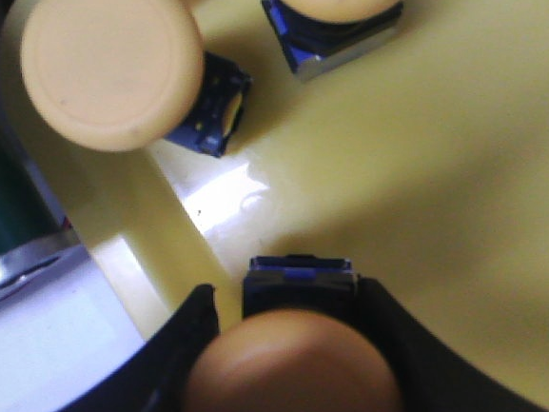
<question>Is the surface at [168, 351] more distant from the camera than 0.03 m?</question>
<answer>Yes</answer>
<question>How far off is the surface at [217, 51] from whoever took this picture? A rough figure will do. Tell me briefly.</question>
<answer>I'd estimate 0.17 m.</answer>
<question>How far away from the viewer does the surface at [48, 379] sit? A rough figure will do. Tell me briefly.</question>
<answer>The surface at [48, 379] sits about 0.19 m away.</answer>
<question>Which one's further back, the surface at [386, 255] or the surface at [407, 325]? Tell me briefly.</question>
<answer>Farther: the surface at [386, 255]</answer>
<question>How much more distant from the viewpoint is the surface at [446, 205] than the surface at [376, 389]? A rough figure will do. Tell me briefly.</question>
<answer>Estimated 0.09 m.</answer>
